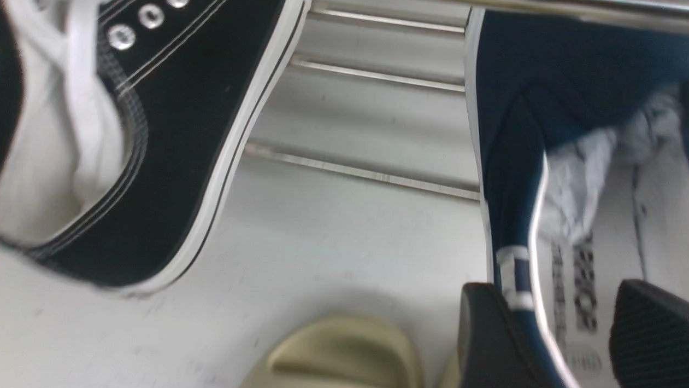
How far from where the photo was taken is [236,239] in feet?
1.075

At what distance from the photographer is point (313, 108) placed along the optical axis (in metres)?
0.347

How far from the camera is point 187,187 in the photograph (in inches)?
8.65

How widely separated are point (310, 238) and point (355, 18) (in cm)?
16.8

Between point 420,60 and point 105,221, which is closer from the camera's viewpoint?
point 105,221

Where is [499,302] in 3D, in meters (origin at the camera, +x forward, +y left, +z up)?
(0.107, -0.034, -0.024)

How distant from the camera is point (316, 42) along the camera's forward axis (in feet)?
1.201

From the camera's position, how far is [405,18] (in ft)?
1.187

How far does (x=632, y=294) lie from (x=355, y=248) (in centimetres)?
21.3

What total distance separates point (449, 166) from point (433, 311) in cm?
9.2

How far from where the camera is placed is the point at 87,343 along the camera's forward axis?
324mm

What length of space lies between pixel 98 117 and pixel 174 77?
0.036 m

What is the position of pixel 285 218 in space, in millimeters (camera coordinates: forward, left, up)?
(327, 39, -16)

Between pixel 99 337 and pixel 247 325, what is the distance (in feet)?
0.328

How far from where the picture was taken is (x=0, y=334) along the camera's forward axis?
335 mm

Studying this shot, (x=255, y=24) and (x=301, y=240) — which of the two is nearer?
(x=255, y=24)

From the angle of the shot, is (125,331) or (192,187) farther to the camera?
(125,331)

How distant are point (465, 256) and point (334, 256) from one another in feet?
0.266

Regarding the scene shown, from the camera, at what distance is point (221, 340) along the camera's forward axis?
311mm

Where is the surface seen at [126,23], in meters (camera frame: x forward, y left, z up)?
(0.209, 0.091, 0.071)

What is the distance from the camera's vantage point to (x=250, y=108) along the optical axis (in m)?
0.239
